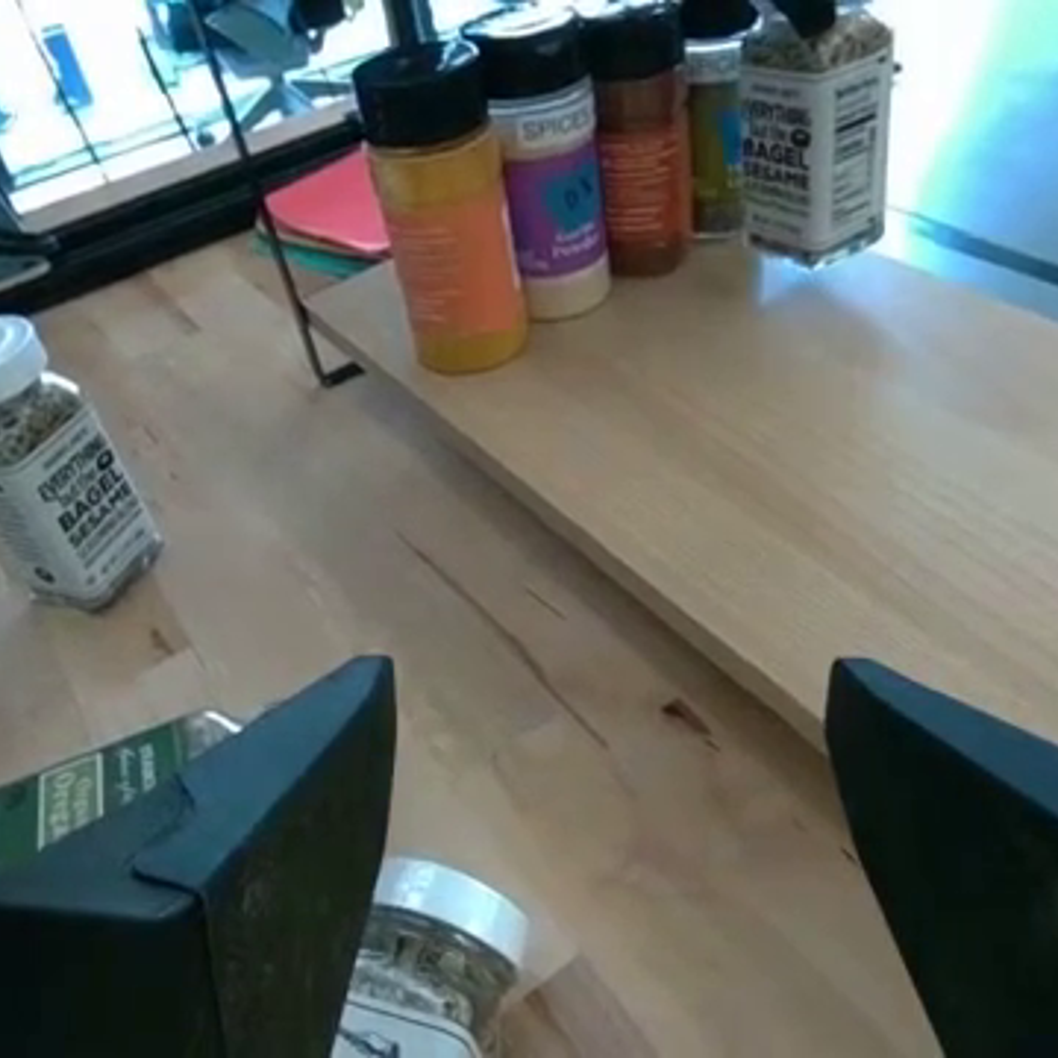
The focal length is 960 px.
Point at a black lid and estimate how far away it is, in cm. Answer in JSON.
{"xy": [424, 77], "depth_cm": 30.6}
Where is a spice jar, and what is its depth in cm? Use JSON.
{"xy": [19, 442], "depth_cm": 32.1}
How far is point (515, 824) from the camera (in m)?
0.278
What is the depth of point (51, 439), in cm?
33.0
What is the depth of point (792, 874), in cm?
25.6
